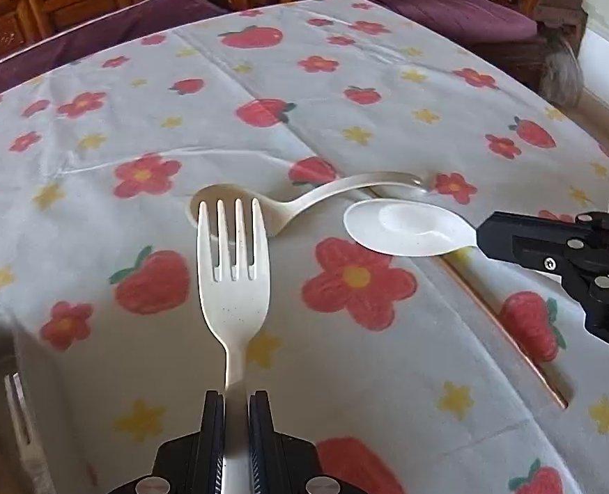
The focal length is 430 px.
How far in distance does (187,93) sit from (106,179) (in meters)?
0.138

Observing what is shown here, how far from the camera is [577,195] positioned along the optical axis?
327mm

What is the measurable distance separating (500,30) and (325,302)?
996 mm

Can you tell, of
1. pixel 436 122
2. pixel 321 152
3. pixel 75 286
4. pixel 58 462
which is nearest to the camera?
pixel 58 462

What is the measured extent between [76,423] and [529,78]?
136.7 centimetres

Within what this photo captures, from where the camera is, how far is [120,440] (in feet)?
0.608

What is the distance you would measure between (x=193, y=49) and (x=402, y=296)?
40.1 cm

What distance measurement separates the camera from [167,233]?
277mm

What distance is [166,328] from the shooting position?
0.755ft

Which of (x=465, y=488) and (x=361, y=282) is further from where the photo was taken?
(x=361, y=282)

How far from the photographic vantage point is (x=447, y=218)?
7.82 inches

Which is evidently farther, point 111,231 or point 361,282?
point 111,231

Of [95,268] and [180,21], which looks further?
[180,21]

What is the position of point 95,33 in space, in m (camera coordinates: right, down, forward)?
(-0.460, -0.522, 0.830)

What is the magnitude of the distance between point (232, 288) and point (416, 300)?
0.424ft

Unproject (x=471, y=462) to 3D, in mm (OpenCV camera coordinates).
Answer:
(89, 105, 186)

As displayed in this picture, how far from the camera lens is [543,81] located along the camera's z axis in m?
1.376

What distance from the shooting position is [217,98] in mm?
392

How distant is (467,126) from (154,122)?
29.0cm

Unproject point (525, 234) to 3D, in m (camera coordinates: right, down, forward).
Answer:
(0.094, -0.008, 0.164)

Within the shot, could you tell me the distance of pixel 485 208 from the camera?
0.998 ft

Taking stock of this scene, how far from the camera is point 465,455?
0.189 meters

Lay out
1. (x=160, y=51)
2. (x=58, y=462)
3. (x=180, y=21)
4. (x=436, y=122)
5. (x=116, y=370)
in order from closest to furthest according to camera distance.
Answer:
(x=58, y=462) → (x=116, y=370) → (x=436, y=122) → (x=160, y=51) → (x=180, y=21)
